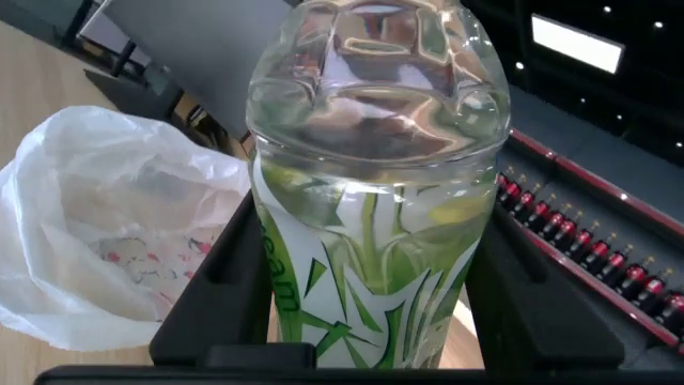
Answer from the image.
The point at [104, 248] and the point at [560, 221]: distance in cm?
I'd say 198.0cm.
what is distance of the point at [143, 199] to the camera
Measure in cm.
47.1cm from the camera.
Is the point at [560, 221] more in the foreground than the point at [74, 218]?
no
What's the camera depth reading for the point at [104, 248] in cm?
Somewhere near 40.1cm.
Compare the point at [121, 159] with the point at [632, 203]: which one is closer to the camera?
It looks like the point at [121, 159] is nearer.
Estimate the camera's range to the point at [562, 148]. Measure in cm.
Maybe 203.7cm.
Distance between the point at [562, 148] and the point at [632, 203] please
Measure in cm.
It comes to 51.1cm.
